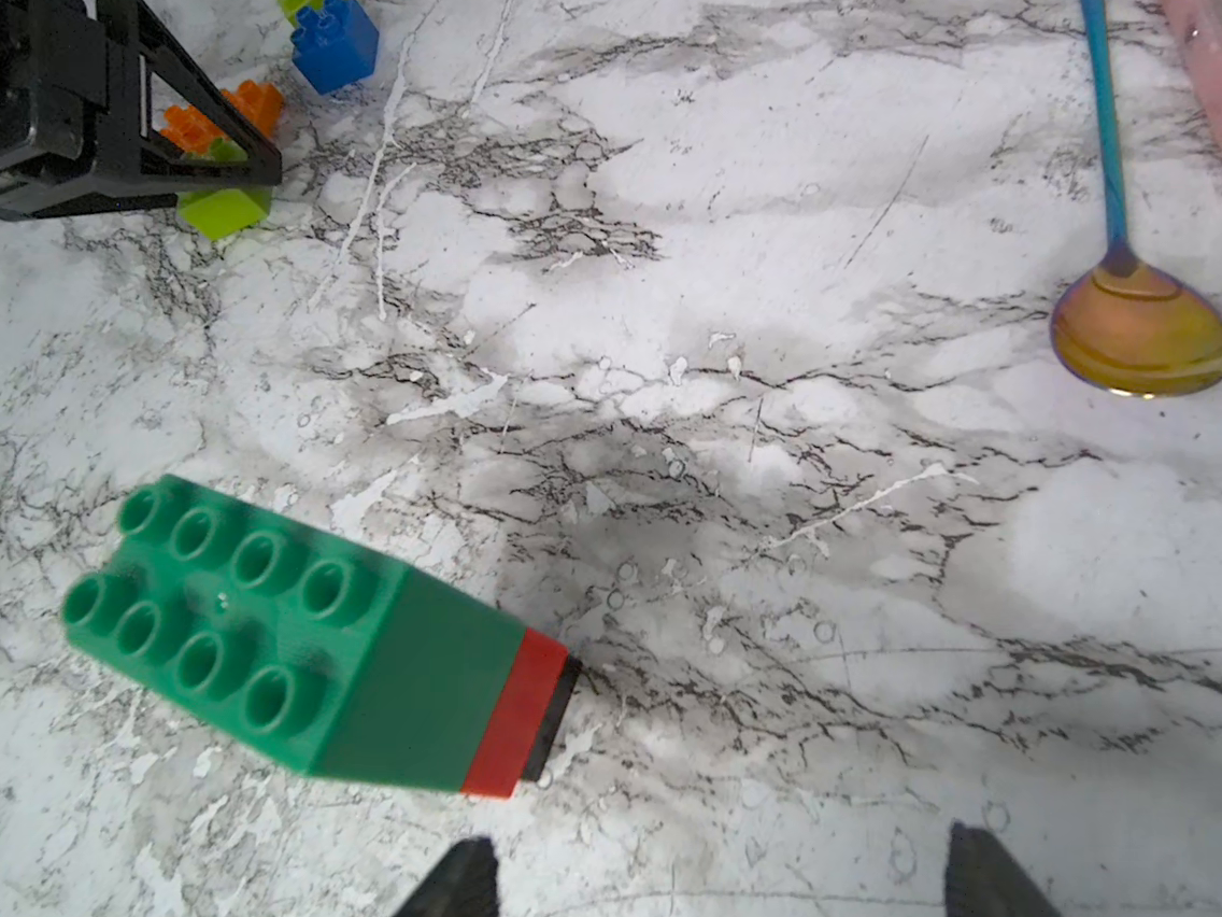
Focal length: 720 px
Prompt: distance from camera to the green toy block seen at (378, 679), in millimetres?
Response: 113

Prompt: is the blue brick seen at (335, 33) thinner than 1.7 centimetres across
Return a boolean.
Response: False

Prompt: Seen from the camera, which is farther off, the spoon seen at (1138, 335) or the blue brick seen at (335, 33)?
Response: blue brick

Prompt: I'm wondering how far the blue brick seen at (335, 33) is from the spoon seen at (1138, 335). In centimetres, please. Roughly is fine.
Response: 38

